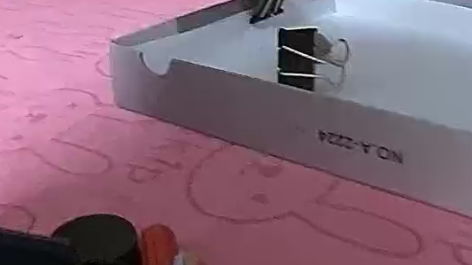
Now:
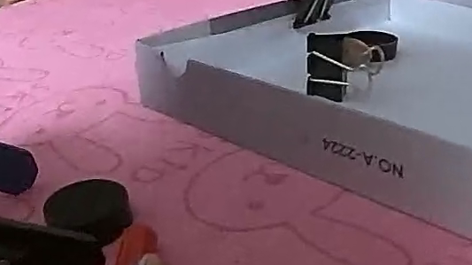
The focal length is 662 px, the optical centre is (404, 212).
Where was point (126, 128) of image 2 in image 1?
[106, 129]
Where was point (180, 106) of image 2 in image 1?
[160, 105]
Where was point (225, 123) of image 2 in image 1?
[211, 120]
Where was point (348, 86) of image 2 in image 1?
[318, 78]
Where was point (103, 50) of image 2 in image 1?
[58, 53]
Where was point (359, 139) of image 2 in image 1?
[357, 129]
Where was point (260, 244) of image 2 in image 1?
[276, 234]
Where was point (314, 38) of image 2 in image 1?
[284, 33]
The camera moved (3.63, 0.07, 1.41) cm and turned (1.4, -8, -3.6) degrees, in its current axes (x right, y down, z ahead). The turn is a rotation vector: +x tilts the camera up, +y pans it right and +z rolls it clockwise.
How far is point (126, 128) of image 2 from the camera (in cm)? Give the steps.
Match in image 1: (106, 129)
Lens distortion: too large to triangulate
Depth ≈ 30.1 cm
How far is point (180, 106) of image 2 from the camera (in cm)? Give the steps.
Match in image 1: (160, 105)
Lens distortion: too large to triangulate
Depth ≈ 30.1 cm
